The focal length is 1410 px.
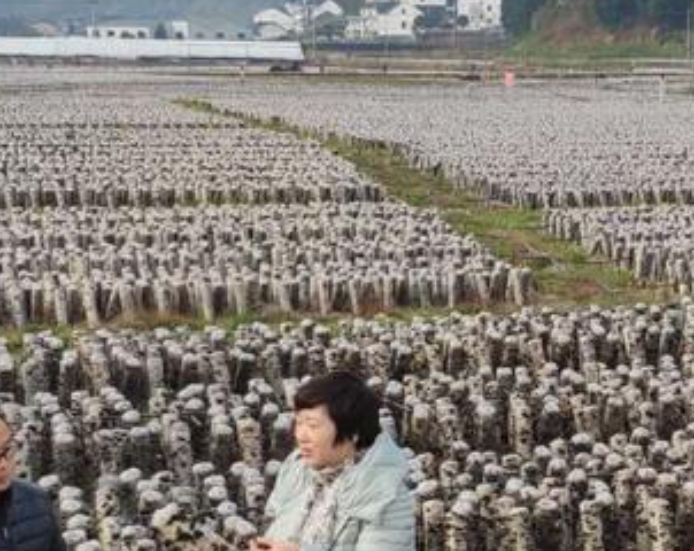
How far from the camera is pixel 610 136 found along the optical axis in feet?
107

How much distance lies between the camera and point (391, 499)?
422 centimetres

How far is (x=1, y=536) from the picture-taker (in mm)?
4086

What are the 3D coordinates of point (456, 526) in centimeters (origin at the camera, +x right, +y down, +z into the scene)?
(57, 132, 741)

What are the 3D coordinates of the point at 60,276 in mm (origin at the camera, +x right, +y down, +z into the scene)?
(-2966, 8, 14571)

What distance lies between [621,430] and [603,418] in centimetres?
17

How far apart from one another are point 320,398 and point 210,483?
390cm

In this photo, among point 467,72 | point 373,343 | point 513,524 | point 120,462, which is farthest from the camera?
point 467,72

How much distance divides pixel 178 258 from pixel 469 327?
197 inches

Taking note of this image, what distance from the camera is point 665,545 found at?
771 centimetres

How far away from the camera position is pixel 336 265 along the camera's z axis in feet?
51.3

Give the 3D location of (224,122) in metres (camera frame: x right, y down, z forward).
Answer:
(-3.07, -3.77, 35.52)

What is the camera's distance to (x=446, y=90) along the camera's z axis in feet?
185

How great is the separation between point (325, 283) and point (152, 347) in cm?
392

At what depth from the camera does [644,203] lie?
22.7m

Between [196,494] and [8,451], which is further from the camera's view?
[196,494]

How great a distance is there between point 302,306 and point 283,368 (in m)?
3.33

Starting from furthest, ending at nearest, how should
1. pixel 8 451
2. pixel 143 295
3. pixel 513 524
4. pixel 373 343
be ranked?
pixel 143 295, pixel 373 343, pixel 513 524, pixel 8 451

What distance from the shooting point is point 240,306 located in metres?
14.3

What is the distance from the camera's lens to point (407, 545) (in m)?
4.25

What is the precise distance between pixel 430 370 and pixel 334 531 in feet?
22.4

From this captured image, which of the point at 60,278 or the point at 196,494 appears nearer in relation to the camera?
the point at 196,494
